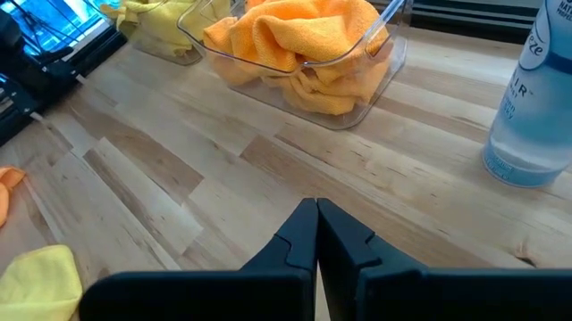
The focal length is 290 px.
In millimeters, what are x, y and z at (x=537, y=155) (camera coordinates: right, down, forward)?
(178, -4, 207)

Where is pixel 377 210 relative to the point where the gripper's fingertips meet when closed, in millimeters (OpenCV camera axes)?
(70, 28, 162)

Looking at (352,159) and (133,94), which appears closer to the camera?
(352,159)

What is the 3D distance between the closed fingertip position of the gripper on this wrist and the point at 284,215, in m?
0.192

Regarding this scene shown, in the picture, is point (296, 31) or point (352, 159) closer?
point (296, 31)

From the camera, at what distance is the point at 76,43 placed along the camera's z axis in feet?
2.159

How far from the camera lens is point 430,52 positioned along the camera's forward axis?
0.356 metres

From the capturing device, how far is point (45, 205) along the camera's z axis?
418 mm

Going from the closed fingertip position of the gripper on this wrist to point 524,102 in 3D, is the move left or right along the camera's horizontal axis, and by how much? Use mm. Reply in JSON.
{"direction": "right", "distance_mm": 140}

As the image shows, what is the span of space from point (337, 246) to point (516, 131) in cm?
20.2

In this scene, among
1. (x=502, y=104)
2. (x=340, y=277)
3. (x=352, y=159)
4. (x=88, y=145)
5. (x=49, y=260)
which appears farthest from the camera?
(x=88, y=145)

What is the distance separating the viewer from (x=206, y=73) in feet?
1.564

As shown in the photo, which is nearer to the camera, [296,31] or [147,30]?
[296,31]

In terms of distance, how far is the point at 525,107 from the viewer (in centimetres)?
18.6

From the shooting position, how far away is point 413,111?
0.318 metres

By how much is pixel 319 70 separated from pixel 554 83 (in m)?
0.177

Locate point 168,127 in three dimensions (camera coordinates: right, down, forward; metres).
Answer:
(-0.183, -0.052, 0.431)

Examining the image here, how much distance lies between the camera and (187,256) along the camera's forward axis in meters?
0.305

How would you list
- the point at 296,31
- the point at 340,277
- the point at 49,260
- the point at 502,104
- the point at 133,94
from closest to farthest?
the point at 340,277 → the point at 502,104 → the point at 296,31 → the point at 49,260 → the point at 133,94

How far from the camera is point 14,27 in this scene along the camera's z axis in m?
0.509

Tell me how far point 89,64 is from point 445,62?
26.40 inches

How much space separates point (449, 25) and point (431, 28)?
0.068ft

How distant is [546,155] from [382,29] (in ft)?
0.536

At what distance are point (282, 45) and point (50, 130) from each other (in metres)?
0.497

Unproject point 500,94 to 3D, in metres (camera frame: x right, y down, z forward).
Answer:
(0.216, -0.069, 0.297)

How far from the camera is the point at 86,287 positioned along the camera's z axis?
32.0cm

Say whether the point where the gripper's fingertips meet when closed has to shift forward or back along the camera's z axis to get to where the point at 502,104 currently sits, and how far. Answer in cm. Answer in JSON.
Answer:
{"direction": "forward", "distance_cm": 10.4}
